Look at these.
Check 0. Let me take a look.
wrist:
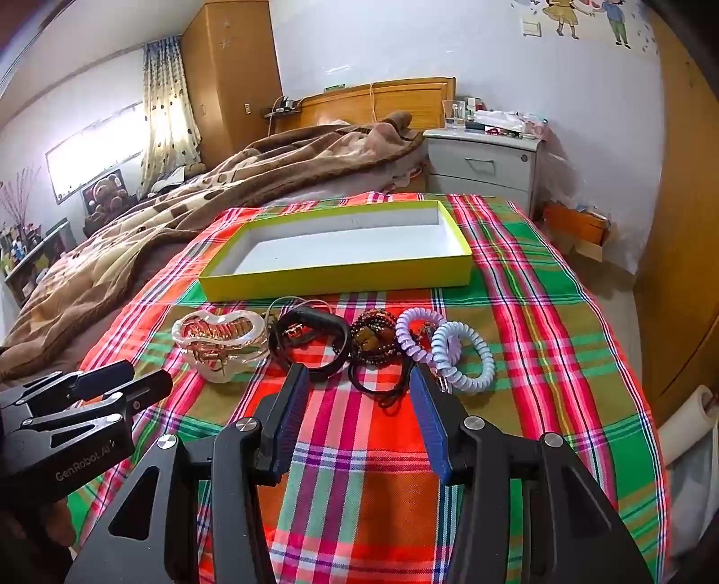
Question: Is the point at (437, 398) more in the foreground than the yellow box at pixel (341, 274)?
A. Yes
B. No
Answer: A

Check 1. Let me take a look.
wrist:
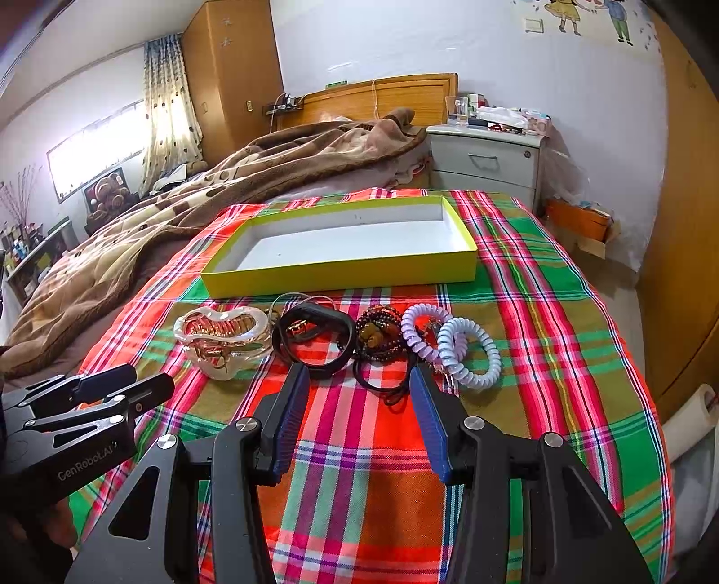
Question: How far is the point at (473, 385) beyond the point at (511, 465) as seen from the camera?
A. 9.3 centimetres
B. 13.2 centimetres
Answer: A

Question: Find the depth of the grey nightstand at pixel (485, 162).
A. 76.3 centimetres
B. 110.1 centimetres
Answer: A

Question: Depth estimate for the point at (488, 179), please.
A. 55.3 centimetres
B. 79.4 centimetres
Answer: B

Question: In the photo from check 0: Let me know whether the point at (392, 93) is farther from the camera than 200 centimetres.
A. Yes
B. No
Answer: B

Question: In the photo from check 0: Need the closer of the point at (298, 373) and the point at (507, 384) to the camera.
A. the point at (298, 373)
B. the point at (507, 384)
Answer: A

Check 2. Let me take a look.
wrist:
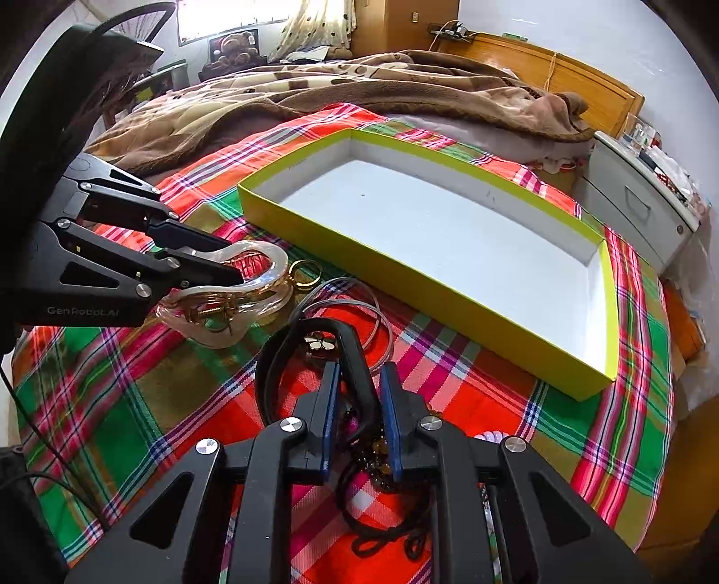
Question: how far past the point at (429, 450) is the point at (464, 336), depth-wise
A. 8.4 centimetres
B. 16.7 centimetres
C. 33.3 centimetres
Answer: A

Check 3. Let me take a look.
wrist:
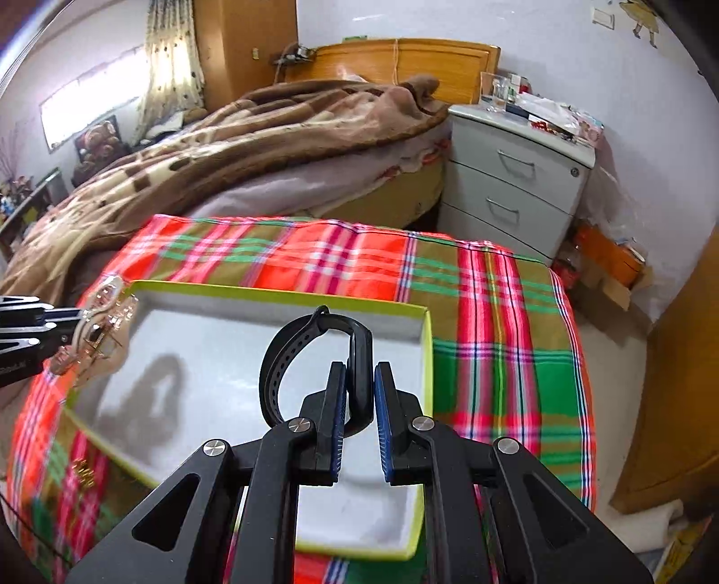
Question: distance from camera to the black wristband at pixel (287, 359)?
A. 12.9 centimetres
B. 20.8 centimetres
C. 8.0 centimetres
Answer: A

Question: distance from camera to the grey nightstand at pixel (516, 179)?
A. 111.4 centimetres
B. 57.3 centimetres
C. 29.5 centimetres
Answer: B

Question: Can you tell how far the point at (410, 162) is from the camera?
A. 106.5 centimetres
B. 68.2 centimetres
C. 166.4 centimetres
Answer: B

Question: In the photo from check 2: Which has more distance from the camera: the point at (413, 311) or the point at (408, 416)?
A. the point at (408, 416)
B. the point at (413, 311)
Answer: B

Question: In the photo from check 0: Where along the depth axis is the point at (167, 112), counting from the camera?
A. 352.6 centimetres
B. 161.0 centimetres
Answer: B

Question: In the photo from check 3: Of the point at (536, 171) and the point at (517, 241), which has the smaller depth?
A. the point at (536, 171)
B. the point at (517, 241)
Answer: A

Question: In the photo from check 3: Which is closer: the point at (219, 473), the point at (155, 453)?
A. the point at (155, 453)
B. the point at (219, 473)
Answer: B

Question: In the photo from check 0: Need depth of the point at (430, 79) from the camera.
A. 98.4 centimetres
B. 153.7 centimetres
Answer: A

